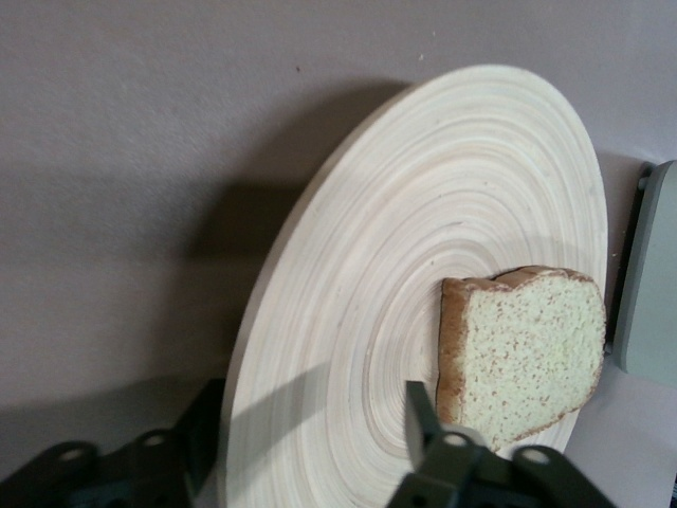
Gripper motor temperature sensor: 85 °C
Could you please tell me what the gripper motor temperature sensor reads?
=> The gripper motor temperature sensor reads 85 °C.
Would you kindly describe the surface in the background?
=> It is a plain, greyish surface with a few small specks on it.
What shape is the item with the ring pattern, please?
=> It is round and flat, like a disc.
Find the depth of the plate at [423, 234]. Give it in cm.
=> about 19.9 cm
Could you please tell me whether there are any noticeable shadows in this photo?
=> Yes, there are dark shadows, most noticeably on the left side of the photo.
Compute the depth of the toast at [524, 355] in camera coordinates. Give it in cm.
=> about 25.3 cm
